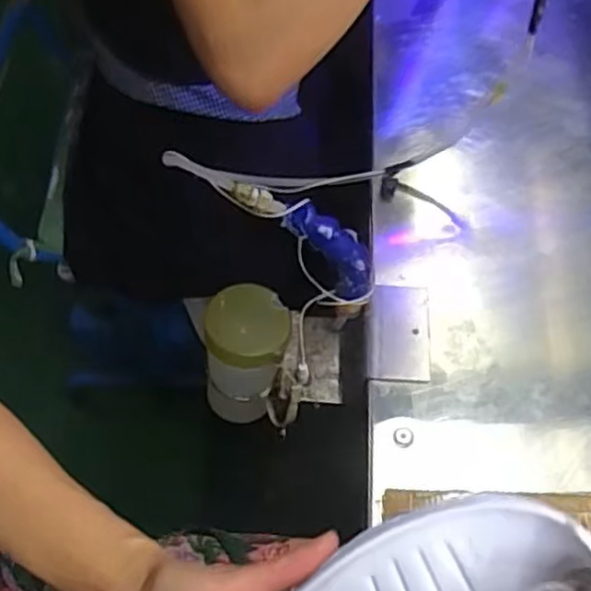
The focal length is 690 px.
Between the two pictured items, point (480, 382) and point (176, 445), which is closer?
point (480, 382)

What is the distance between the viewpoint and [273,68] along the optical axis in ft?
1.636

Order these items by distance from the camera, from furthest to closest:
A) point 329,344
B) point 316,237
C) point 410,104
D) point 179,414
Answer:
point 179,414 → point 410,104 → point 329,344 → point 316,237

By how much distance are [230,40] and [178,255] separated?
0.432 metres

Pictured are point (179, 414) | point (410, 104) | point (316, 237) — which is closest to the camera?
point (316, 237)

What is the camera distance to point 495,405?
52.5cm

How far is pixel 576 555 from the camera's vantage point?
28.4 cm

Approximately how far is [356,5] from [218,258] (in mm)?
440

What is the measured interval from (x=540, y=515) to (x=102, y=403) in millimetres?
1121

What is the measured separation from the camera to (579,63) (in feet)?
2.314

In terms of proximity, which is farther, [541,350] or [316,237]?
[541,350]

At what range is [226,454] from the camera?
128.7cm

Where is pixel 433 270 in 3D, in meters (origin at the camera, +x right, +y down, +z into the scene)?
(0.113, -0.020, 0.589)

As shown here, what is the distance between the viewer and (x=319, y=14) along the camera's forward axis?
0.474 metres

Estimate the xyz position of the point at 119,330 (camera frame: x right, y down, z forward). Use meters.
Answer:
(-0.291, 0.059, 1.123)

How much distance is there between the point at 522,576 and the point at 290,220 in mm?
272

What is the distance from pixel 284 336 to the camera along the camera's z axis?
567 millimetres

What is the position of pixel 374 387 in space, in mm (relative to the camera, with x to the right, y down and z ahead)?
(60, 71, 534)

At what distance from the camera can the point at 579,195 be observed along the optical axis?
0.630 meters

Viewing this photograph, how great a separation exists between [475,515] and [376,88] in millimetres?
545

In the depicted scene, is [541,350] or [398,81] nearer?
[541,350]

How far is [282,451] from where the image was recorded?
4.190 feet

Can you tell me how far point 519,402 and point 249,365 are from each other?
209 mm
